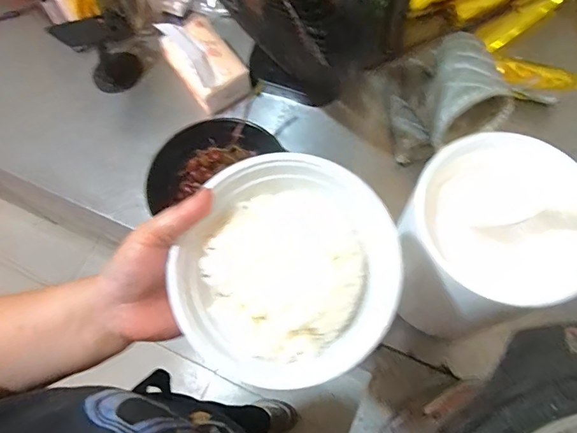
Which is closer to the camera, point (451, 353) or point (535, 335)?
point (535, 335)

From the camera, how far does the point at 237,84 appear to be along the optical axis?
711mm

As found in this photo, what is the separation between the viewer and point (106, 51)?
792 millimetres

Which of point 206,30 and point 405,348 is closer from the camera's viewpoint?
point 405,348

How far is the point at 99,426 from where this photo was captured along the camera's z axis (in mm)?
269

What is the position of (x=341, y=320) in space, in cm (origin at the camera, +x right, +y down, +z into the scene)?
(3.8, 7.5, 31.1)

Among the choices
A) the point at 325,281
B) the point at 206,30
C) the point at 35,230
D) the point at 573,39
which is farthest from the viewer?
the point at 35,230

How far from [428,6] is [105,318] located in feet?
2.44

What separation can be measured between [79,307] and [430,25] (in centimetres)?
71.7

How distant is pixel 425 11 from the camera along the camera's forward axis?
767mm

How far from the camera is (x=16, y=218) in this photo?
1.50 m

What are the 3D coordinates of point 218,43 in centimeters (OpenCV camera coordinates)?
(-11.7, -29.1, 72.3)

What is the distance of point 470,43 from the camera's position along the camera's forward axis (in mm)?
639

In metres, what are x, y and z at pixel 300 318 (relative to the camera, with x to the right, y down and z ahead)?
(0.008, 0.072, 0.303)

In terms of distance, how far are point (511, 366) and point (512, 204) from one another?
14.6 cm

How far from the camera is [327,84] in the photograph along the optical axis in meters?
0.83

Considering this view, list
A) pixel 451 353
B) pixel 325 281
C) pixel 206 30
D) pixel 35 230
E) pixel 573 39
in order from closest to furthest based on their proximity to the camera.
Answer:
pixel 325 281 → pixel 451 353 → pixel 206 30 → pixel 573 39 → pixel 35 230

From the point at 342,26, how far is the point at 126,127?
0.42m

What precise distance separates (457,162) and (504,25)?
436mm

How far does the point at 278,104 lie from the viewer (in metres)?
0.73

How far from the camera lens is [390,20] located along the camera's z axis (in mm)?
732

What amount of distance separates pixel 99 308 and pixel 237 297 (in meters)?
0.10

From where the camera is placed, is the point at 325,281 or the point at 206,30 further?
the point at 206,30
